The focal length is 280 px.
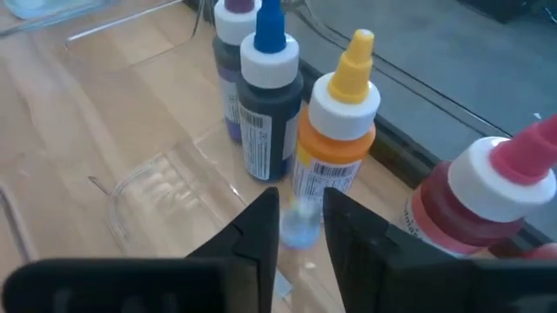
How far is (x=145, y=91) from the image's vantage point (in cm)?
25.1

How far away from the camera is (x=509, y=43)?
164.9 cm

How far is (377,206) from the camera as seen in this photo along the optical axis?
196 mm

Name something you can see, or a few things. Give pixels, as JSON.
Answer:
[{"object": "small pale bluish bottle", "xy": [301, 228]}]

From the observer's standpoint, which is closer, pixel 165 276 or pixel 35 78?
pixel 165 276

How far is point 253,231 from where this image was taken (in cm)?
7.0

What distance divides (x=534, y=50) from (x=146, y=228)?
222.1 centimetres

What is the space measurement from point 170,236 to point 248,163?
0.222 feet

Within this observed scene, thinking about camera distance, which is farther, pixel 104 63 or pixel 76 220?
pixel 104 63

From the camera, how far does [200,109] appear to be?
0.24 meters

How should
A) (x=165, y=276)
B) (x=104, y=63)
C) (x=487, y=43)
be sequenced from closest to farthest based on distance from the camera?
(x=165, y=276) → (x=104, y=63) → (x=487, y=43)

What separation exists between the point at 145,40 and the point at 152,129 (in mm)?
125

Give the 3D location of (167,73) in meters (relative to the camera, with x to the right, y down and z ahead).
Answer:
(-0.103, -0.079, 0.266)

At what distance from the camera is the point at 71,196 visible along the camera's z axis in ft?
0.62

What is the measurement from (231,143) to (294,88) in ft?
0.30

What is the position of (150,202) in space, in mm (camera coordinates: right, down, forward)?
(-85, 30, 191)

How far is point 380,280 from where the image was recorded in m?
0.07

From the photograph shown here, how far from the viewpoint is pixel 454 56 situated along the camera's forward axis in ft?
5.10
